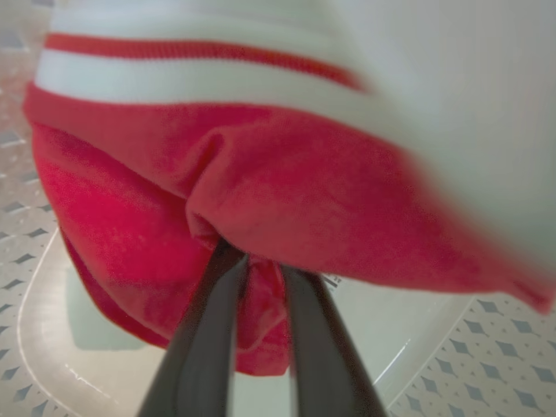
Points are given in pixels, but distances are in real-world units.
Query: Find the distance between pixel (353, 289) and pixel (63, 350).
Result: 17.1 cm
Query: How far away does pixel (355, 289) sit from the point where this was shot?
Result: 17.9 cm
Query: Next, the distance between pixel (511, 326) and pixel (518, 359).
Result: 1.4 cm
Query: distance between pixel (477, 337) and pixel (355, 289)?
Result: 6.4 cm
